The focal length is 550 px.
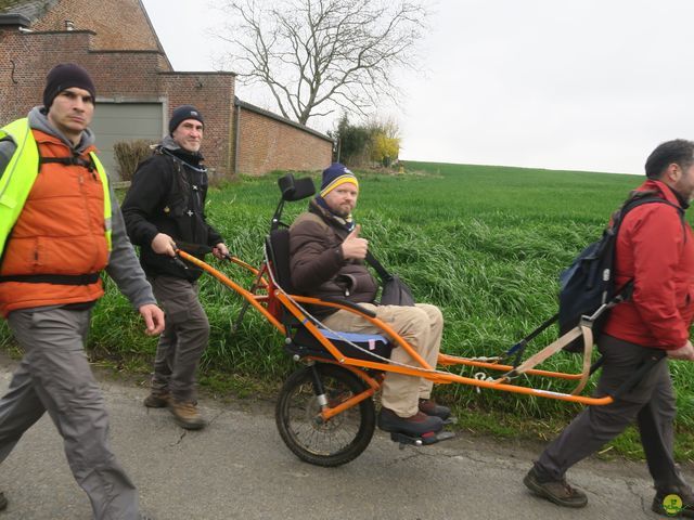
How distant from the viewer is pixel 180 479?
3.09 m

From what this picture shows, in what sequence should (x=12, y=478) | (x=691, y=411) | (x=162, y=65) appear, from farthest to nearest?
(x=162, y=65) → (x=691, y=411) → (x=12, y=478)

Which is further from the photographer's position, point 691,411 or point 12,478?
point 691,411

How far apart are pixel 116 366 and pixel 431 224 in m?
5.22

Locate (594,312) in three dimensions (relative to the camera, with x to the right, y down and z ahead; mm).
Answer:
(1293, 274, 2889)

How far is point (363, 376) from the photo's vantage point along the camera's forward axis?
327cm

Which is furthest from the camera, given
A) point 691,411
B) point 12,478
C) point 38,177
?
point 691,411

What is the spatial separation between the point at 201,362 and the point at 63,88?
277 centimetres

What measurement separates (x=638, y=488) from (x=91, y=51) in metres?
22.4

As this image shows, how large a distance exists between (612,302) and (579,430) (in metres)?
0.74

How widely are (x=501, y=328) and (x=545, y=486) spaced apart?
206 cm

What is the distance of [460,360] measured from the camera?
3402 mm

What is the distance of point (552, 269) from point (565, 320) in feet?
13.1

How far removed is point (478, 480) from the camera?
324cm

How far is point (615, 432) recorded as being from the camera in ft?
9.79

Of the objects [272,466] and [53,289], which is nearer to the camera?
[53,289]

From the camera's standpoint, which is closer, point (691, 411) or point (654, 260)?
point (654, 260)

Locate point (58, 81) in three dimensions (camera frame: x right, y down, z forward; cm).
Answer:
(-131, -81, 250)

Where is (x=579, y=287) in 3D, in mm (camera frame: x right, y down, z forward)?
(1255, 149, 2986)

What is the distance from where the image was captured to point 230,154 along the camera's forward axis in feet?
69.7

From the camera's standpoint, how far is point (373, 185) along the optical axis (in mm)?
20422

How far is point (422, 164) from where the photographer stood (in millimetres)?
61969

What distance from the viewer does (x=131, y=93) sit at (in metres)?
20.5
